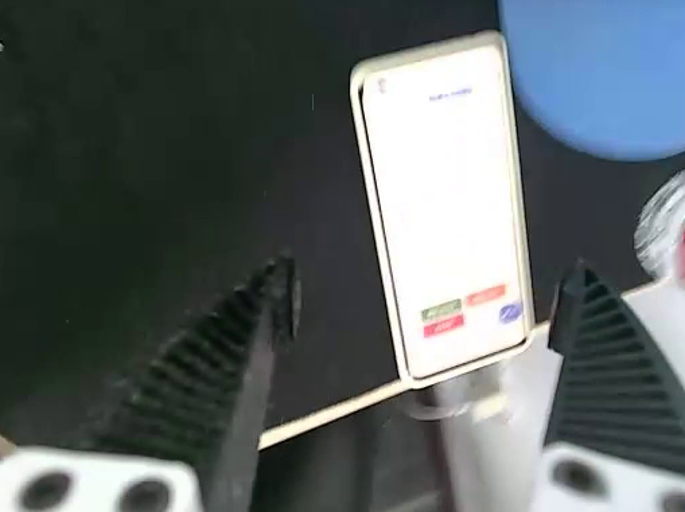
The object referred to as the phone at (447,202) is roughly 173mm long.
